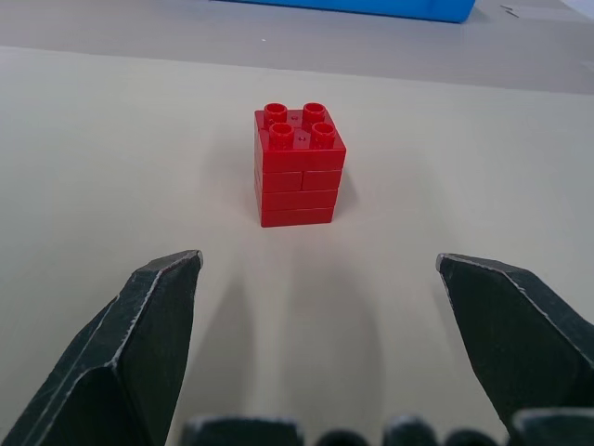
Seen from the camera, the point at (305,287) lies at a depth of 129 millimeters.
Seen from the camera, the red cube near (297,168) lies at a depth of 139 millimeters.
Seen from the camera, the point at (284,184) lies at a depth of 143 millimeters.
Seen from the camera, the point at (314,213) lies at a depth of 155 millimeters.
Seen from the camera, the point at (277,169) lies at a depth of 137 millimeters.
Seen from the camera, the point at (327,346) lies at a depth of 113 millimeters.
